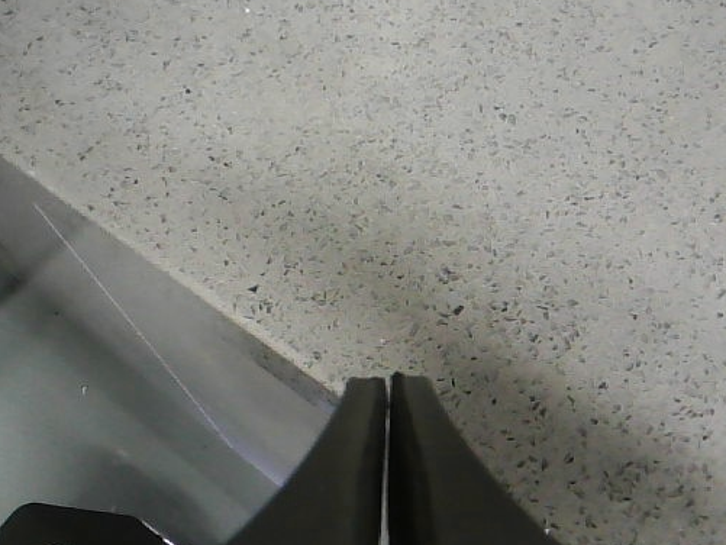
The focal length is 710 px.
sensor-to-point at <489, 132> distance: 254 millimeters.
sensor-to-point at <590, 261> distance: 226 millimeters.
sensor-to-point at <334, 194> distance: 243 millimeters.
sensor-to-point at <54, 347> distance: 1039 millimeters.
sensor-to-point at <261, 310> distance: 223 millimeters.
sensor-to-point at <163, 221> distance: 241 millimeters.
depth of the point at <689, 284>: 220 millimeters.
